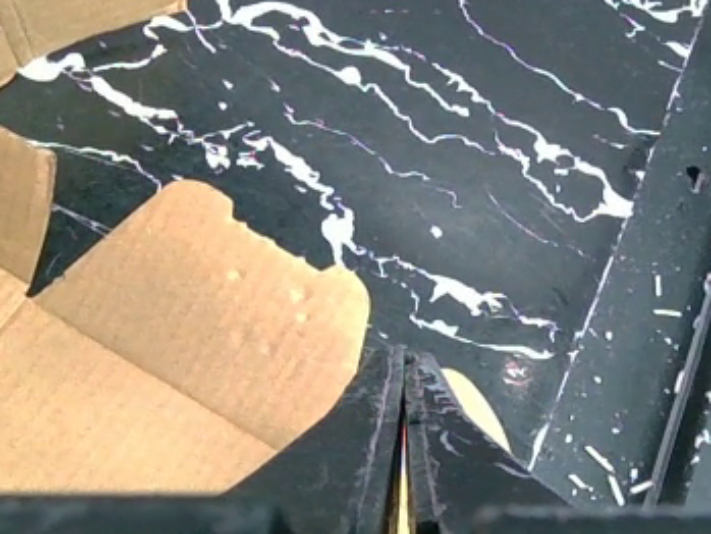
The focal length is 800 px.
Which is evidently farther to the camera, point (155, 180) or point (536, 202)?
point (536, 202)

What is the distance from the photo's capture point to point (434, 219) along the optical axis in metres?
0.241

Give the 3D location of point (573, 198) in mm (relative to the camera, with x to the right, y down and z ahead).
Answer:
(71, -22, 256)

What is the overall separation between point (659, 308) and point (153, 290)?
16.4 cm

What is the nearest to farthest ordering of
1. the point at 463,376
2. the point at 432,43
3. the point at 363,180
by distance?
the point at 463,376 < the point at 363,180 < the point at 432,43

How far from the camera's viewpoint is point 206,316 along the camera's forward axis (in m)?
0.207

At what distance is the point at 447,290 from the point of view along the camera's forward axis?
23.1 cm

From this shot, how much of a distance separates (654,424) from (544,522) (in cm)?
23.1

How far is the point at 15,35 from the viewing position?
0.222 meters

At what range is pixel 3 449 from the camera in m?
0.185

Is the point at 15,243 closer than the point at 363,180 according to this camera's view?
Yes

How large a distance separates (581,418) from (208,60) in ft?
0.521

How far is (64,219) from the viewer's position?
0.214 metres

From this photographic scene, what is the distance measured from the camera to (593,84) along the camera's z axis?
0.918 ft

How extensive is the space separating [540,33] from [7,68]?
0.579ft

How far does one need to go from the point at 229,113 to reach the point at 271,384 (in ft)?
0.283

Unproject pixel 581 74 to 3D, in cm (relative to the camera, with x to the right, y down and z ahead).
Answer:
(8.1, -6.9, 28.1)

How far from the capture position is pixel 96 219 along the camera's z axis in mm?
217

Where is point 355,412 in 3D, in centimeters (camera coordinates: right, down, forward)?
(0.0, 2.0, 11.0)

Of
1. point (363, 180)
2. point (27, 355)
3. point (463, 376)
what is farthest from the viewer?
point (363, 180)

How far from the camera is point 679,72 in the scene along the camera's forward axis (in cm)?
29.2

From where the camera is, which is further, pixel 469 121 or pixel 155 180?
pixel 469 121

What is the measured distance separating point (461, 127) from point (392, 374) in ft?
0.474
